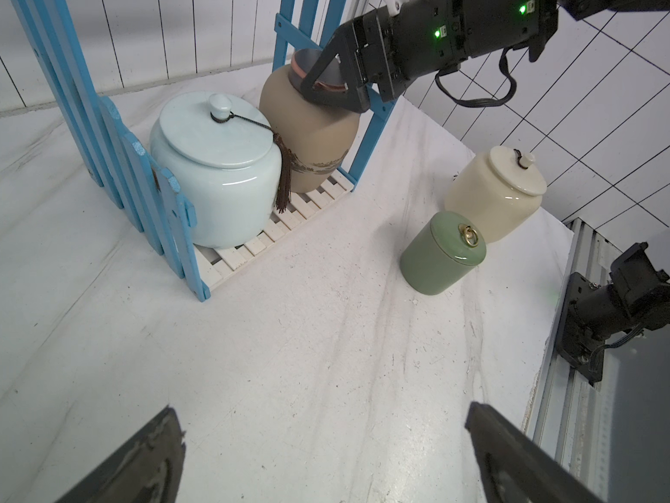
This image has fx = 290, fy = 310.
the surface at <71, 372> distance from lens:
9.1 in
the surface at <380, 466> to the surface at <653, 286> straight line:
16.0 in
depth reading for the surface at <8, 305>:
9.4 in
camera range to the surface at <532, 326>:
18.1 in
nearer item, the surface at <380, 466> vs the surface at <653, 286>:
The surface at <380, 466>
